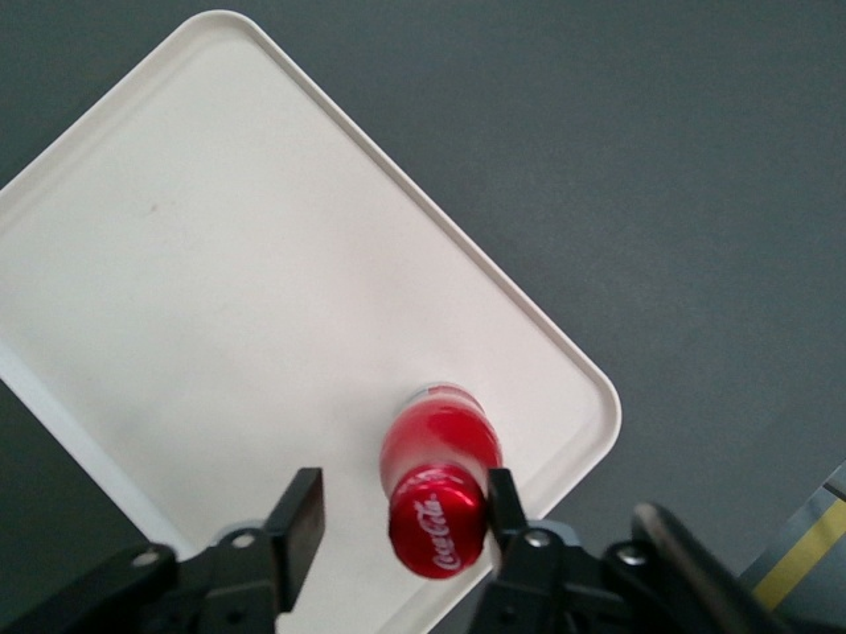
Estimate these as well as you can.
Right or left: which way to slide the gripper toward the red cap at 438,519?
Right!
